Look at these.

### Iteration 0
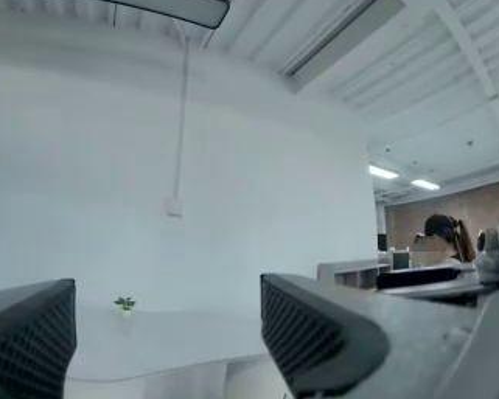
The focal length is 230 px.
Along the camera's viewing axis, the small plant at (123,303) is 97 cm out.

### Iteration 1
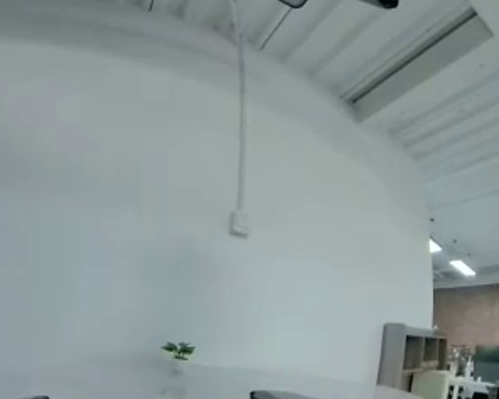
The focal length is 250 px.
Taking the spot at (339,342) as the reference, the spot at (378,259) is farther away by 42 cm.
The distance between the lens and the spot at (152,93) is 110 cm.
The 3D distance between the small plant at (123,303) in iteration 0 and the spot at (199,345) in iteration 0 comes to 53 cm.

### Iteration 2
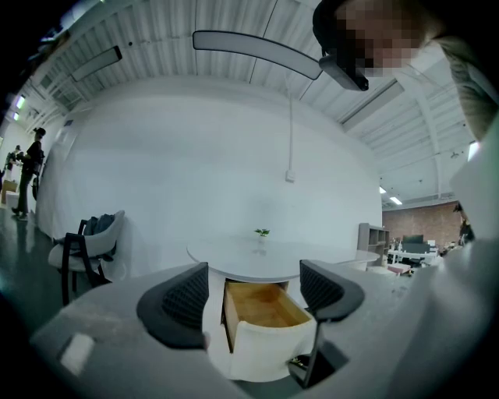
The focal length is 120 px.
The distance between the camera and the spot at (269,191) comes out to 96 cm.

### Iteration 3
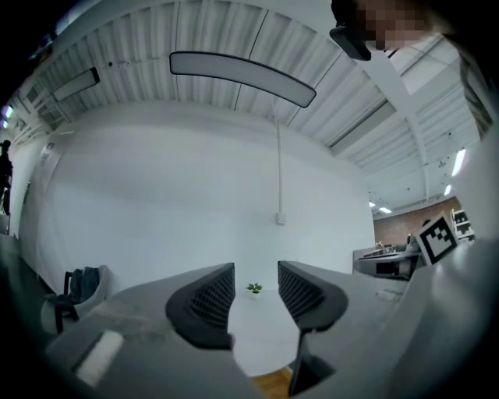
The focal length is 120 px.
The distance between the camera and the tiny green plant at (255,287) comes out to 67 cm.
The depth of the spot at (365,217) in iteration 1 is 169 cm.
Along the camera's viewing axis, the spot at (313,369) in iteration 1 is 109 cm out.
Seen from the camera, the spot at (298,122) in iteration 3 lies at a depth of 128 cm.
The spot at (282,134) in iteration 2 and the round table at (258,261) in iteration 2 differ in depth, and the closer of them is the round table at (258,261) in iteration 2.
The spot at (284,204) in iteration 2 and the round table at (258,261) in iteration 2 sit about 67 cm from each other.
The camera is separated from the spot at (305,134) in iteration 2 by 117 cm.
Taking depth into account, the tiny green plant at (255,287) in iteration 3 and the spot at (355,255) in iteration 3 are 135 cm apart.
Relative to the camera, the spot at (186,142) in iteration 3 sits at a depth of 91 cm.
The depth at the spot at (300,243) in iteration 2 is 96 cm.
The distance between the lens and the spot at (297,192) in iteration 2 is 102 cm.
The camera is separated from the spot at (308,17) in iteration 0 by 135 cm.
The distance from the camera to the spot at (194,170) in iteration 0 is 137 cm.
